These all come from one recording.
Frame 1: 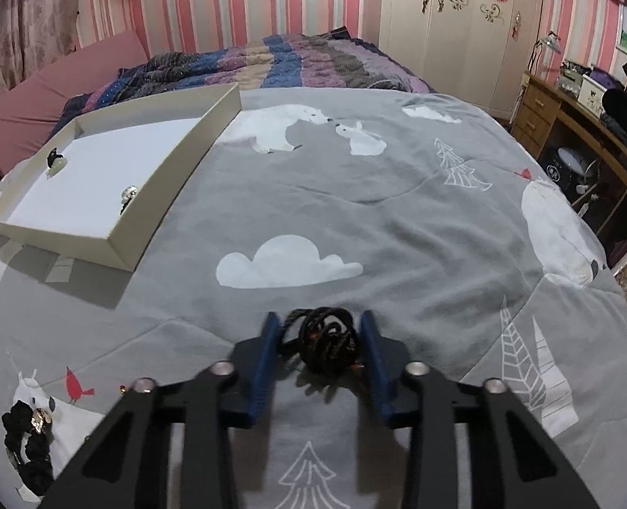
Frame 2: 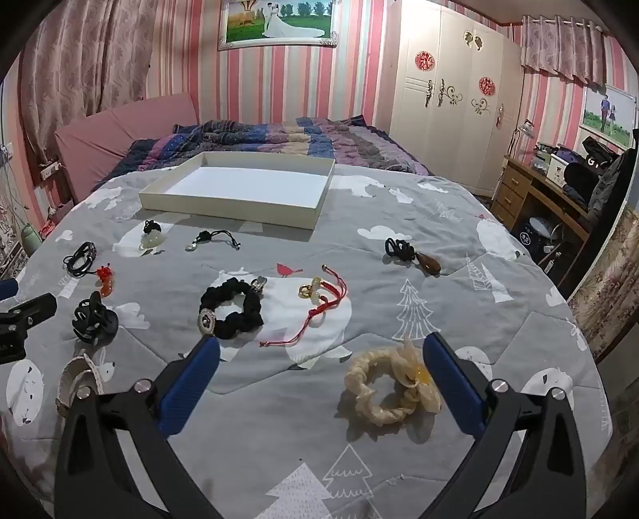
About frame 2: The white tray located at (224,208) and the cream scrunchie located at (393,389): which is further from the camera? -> The white tray is further.
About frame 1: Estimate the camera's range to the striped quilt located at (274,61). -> Its depth is about 119.0 cm.
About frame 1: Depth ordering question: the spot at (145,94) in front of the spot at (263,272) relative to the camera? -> no
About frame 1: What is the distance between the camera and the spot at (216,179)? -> It's about 20.1 cm away.
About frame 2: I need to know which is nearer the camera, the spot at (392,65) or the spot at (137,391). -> The nearer one is the spot at (137,391).
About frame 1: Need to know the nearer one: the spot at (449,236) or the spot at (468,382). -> It's the spot at (468,382).
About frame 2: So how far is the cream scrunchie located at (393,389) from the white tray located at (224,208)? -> ~32.0 cm
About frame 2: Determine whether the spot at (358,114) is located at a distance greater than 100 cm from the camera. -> yes
